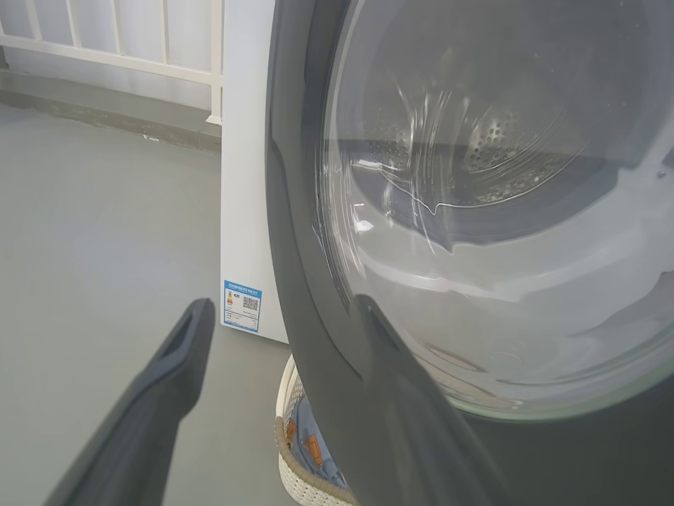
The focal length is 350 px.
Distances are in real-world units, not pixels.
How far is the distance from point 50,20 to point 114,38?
21.9cm

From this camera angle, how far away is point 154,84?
1126mm

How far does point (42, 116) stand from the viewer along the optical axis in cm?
106.8

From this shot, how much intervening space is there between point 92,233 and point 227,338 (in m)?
0.408

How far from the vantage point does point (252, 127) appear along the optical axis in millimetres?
392

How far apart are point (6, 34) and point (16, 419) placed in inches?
51.14

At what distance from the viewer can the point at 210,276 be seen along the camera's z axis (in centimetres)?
70.0

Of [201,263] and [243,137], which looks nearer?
[243,137]

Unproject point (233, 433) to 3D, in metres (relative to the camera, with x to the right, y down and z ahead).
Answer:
(-0.148, 0.259, 0.493)

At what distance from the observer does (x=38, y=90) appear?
1044mm

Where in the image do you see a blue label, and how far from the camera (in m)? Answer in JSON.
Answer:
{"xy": [241, 305], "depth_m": 0.574}

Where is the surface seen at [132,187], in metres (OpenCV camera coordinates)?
(-0.548, -0.176, 0.875)

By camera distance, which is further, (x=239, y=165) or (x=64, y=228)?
(x=64, y=228)

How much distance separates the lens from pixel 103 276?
63.3cm

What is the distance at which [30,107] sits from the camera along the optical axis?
3.514ft

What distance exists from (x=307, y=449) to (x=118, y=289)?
1.484ft

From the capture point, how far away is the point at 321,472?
43.7 centimetres

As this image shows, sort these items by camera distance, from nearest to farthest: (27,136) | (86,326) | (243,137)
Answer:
(243,137)
(86,326)
(27,136)
